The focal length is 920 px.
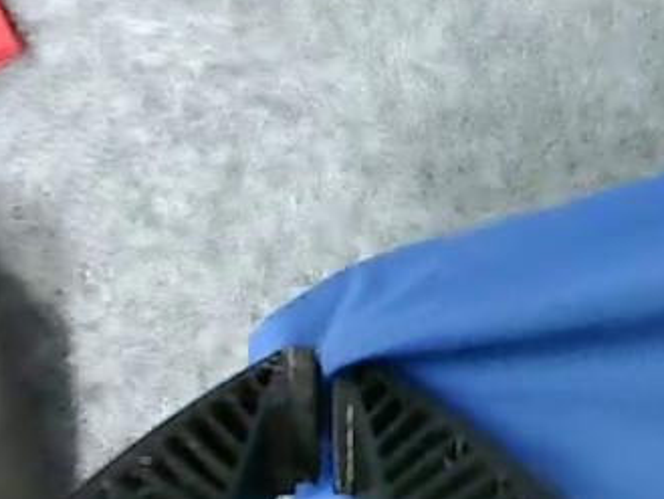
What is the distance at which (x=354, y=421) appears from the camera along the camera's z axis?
0.391 feet

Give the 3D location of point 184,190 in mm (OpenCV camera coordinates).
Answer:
(-31, -12, 193)

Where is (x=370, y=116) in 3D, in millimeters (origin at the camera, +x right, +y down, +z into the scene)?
(8, -28, 188)

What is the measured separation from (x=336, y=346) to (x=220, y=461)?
35 mm

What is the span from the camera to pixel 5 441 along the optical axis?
0.642 ft

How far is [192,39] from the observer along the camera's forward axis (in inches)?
7.54

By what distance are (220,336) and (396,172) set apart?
0.165 ft

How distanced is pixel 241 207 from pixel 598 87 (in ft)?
0.257

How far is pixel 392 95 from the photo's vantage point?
0.617 feet

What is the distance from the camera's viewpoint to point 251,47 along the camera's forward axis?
190 millimetres

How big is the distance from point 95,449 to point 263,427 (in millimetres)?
94

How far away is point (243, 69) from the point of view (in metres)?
0.191

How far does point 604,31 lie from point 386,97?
4.7cm

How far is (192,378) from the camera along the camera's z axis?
195 millimetres

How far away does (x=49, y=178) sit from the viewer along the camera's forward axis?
0.642ft

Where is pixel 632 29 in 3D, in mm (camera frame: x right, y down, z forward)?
(62, -46, 188)

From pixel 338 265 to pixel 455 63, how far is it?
4.8cm

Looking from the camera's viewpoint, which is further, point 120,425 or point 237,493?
point 120,425

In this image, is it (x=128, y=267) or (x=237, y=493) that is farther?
(x=128, y=267)

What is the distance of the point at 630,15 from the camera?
7.39 inches
